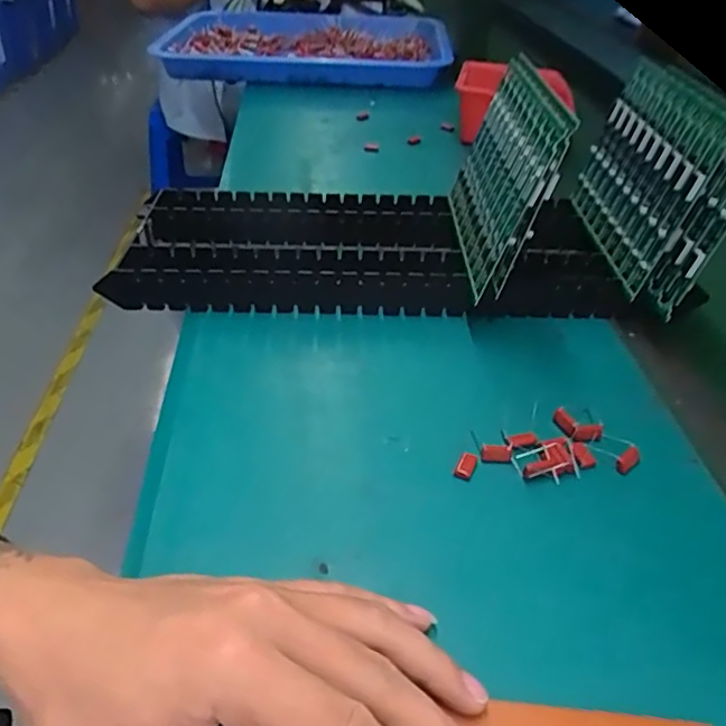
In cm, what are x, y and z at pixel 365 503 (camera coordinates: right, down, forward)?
(0.1, 7.2, 33.0)

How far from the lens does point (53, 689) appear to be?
211 mm

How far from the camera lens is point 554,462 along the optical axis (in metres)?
0.347

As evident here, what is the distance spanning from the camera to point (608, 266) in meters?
0.469

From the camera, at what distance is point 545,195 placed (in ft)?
1.314

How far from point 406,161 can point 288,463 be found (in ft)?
1.620

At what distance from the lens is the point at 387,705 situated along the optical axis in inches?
8.50

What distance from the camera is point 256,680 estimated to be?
0.201 meters

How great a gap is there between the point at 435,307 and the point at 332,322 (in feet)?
0.242

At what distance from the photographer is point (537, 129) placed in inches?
15.95

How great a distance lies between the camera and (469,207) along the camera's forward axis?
49.0 cm

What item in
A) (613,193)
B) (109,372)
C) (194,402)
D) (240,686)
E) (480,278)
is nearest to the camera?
(240,686)

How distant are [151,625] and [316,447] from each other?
0.154 m

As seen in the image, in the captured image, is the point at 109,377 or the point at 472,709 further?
the point at 109,377

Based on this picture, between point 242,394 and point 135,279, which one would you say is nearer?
point 242,394

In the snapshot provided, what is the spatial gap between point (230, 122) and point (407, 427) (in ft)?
4.394

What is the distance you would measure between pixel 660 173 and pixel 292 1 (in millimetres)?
921

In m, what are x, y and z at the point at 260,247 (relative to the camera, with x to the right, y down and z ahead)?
(-0.076, -0.086, 0.480)

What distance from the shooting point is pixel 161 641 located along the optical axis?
0.689 feet

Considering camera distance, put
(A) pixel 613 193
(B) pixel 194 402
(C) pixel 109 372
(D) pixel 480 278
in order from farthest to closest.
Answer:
(C) pixel 109 372, (A) pixel 613 193, (D) pixel 480 278, (B) pixel 194 402

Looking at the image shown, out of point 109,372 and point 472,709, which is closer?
point 472,709

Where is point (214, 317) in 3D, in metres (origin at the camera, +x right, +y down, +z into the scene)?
(-0.105, -0.032, 0.458)

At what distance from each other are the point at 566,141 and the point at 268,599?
0.970 feet
